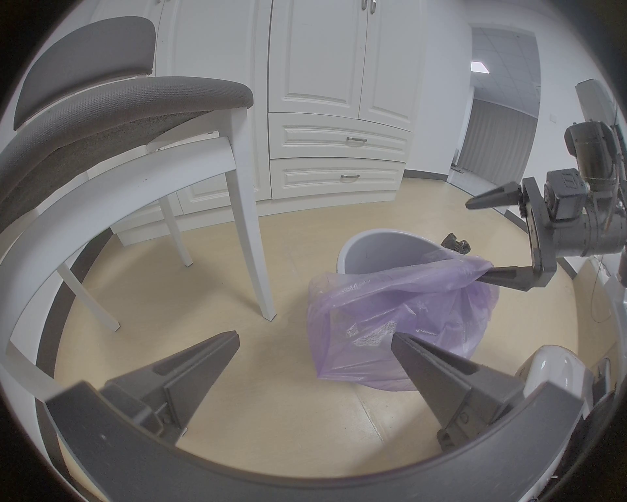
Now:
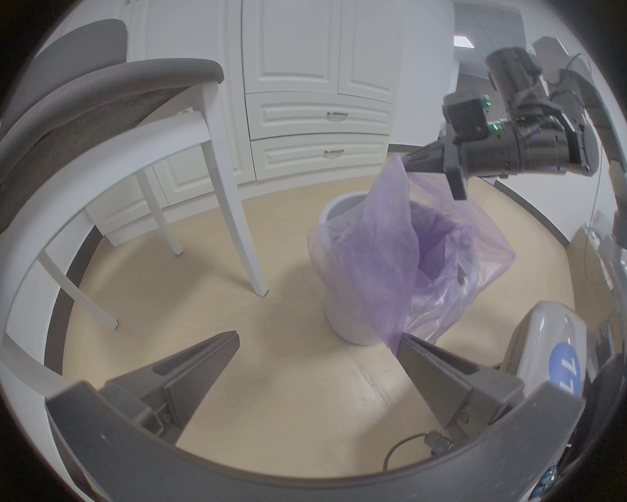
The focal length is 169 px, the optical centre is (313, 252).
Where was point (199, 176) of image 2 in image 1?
[217, 189]
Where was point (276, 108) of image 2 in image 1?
[298, 130]
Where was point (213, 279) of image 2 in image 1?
[220, 296]
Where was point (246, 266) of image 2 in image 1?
[257, 291]
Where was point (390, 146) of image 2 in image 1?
[405, 172]
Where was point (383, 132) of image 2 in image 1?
[399, 160]
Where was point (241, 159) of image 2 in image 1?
[259, 177]
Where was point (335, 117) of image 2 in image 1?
[354, 142]
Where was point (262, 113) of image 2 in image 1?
[283, 133]
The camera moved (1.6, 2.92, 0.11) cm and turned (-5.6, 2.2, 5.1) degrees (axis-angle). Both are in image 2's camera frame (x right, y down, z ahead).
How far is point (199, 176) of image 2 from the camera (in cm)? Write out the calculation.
Same point in image 1: (217, 189)
Lens distortion: too large to triangulate
Depth ≈ 57.1 cm
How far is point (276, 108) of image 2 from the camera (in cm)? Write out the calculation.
Same point in image 1: (298, 130)
Lens distortion: too large to triangulate
Depth ≈ 52.6 cm
